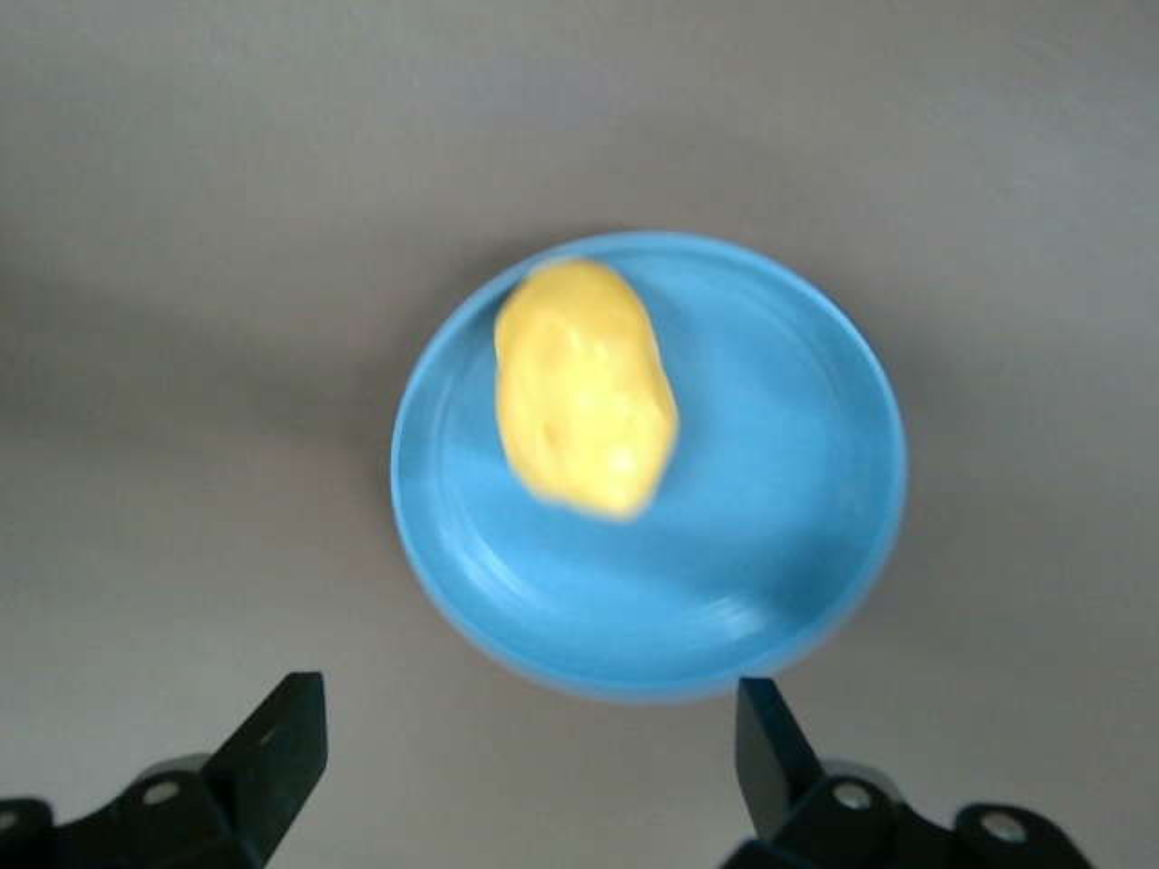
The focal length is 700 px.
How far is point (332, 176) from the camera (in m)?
0.253
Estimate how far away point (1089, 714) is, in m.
0.323
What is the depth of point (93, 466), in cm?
29.8
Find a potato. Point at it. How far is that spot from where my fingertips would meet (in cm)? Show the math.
Where the fingertips would meet: pixel (537, 692), depth ~ 16.4 cm
Potato: pixel (584, 384), depth ~ 22.2 cm
Forward = object depth - fingertip depth = 22.2 - 16.4 = 5.8 cm
Right of the fingertips ~ 1.1 cm
Down from the fingertips ~ -7.6 cm
Distance = sqrt(forward**2 + right**2 + down**2) = sqrt(5.8**2 + 1.1**2 + (-7.6)**2) = 9.6 cm
